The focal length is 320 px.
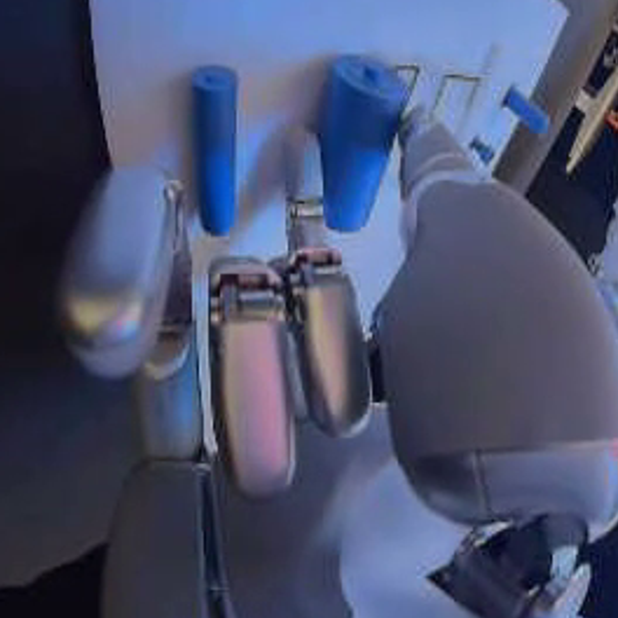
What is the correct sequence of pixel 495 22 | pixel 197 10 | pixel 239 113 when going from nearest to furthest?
pixel 197 10 → pixel 239 113 → pixel 495 22

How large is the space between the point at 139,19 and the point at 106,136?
0.032 metres

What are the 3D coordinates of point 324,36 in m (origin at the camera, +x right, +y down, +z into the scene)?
(0.003, -0.082, 0.101)

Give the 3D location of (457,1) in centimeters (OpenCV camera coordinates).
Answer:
(7.5, -12.9, 11.8)

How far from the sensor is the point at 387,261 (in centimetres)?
28.4

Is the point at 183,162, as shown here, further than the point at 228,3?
Yes

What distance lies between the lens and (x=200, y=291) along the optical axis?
0.153 m

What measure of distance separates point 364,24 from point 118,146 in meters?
0.101

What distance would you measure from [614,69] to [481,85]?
5.151 ft

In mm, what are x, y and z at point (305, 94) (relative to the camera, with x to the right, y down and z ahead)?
(-3, -69, 116)

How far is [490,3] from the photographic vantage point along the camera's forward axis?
0.425 feet

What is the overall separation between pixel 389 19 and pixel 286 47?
0.171 ft

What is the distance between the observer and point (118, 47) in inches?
2.68

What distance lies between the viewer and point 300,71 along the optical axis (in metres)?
0.107

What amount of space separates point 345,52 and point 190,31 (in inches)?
2.57

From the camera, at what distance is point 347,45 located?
0.109m

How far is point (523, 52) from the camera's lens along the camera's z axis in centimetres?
18.8

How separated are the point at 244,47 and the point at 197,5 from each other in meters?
0.021

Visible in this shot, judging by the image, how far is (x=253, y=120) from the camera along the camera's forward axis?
0.112 metres

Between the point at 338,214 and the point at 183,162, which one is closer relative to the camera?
the point at 183,162

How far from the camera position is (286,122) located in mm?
121

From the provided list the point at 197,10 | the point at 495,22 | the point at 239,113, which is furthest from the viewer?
the point at 495,22

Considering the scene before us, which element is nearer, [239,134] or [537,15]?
[239,134]
